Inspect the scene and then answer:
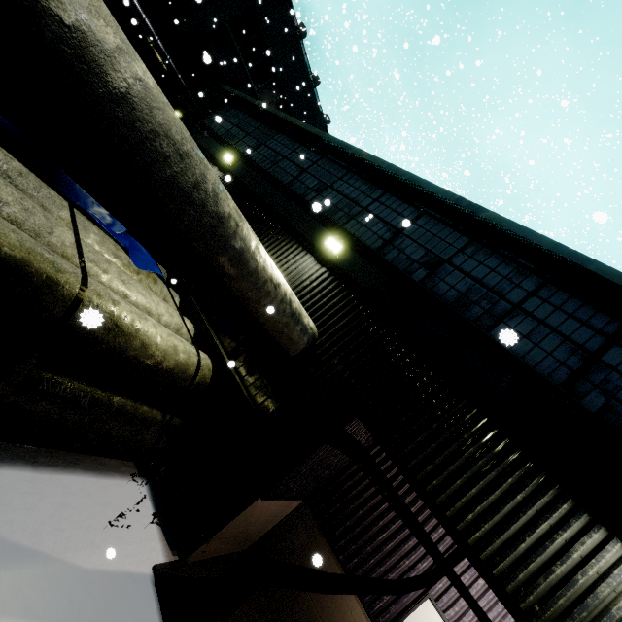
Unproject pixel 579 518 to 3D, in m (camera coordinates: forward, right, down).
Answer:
(3.51, 3.03, 2.34)

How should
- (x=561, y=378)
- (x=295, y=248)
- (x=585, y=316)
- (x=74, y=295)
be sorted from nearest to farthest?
(x=74, y=295) → (x=561, y=378) → (x=585, y=316) → (x=295, y=248)

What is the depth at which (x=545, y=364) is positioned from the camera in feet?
14.8

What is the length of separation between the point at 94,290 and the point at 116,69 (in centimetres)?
268

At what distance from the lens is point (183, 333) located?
6270 mm

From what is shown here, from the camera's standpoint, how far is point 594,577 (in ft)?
10.7

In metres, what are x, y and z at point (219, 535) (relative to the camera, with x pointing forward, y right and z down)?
(4.73, -1.40, 3.40)

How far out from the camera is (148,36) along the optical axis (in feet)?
48.5

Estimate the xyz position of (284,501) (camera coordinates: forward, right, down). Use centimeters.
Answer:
(554, -48, 339)

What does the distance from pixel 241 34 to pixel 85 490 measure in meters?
23.0

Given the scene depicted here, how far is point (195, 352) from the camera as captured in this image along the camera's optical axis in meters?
5.67

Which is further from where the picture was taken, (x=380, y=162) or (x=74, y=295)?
(x=380, y=162)

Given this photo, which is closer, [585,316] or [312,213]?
[585,316]

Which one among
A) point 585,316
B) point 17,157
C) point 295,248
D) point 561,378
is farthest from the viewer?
point 295,248

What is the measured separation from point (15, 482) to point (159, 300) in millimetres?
3241

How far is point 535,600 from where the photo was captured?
330 cm

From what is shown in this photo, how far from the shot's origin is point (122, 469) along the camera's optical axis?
4.95 meters

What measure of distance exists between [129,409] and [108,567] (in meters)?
1.85

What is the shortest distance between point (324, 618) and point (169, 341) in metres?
5.37

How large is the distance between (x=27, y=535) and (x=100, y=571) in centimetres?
93

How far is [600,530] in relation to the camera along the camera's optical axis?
3414 mm

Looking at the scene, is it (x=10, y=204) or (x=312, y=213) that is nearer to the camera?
(x=10, y=204)

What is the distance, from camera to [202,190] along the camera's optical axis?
2.93m
